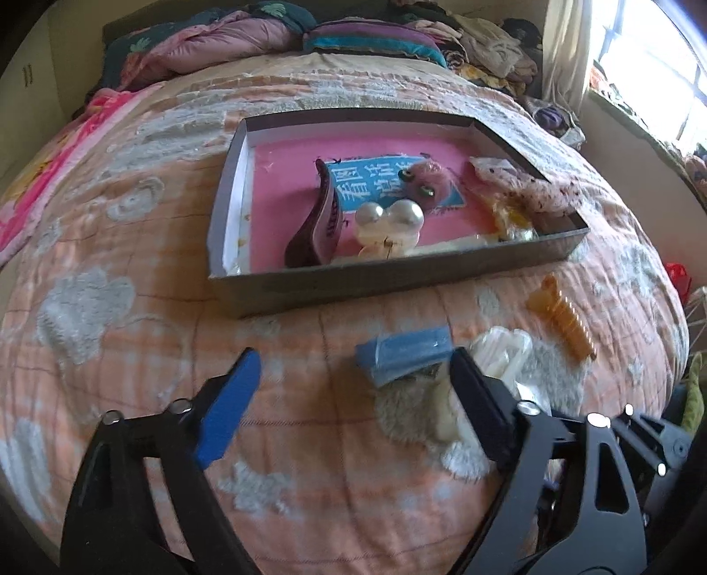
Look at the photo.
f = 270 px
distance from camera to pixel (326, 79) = 47 cm
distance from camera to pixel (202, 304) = 15 cm
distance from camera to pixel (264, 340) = 14 cm
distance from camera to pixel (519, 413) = 6 cm
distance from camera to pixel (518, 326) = 16 cm
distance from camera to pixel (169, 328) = 14 cm
